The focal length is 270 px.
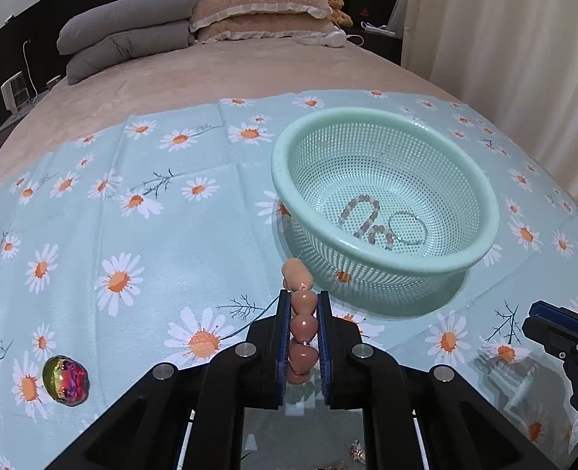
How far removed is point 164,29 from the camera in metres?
0.78

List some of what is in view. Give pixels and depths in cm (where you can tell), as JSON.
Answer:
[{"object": "pink heart-bead bracelet", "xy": [301, 323]}, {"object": "daisy-print cloth", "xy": [128, 228], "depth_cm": 23.8}]

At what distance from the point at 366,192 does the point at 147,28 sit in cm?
115.0

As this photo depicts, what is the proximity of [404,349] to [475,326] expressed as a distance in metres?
0.08

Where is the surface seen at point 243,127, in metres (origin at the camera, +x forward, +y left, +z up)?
(0.368, 0.068, 0.158)

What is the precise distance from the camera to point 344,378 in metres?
0.07

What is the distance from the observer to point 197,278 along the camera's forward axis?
0.21m

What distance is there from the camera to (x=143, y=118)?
0.39 m

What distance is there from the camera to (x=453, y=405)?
49mm

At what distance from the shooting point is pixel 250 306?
203mm

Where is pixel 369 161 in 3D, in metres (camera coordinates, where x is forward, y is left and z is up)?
(0.305, -0.097, 0.089)

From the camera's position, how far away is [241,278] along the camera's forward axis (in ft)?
0.71

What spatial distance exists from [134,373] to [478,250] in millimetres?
269

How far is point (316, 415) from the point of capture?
0.15 m

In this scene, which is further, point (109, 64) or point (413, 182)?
point (109, 64)

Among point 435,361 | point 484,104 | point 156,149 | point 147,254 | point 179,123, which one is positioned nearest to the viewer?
point 435,361

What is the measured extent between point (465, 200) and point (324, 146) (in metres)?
0.16

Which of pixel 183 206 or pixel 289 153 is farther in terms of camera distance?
pixel 183 206
